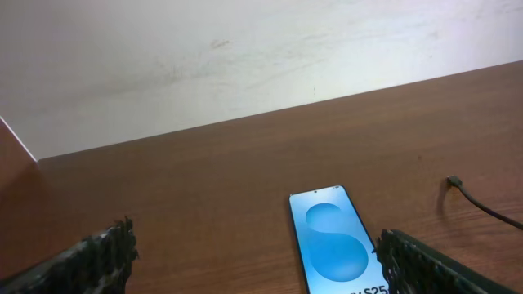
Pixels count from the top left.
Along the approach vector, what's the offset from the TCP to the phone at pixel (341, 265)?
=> about 0.110 meters
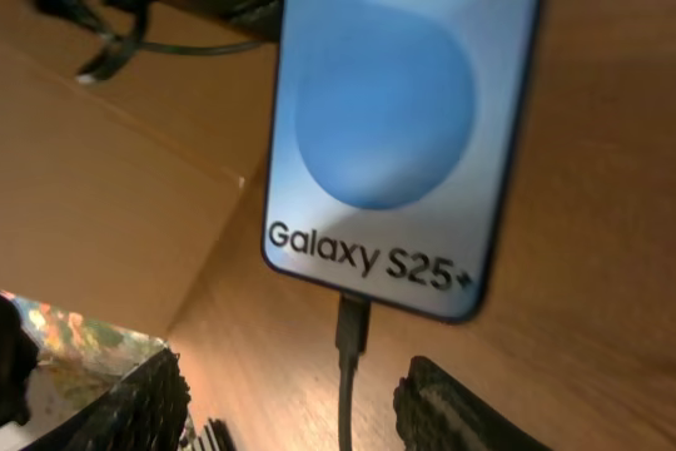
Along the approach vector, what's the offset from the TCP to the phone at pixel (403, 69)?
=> about 0.050 meters
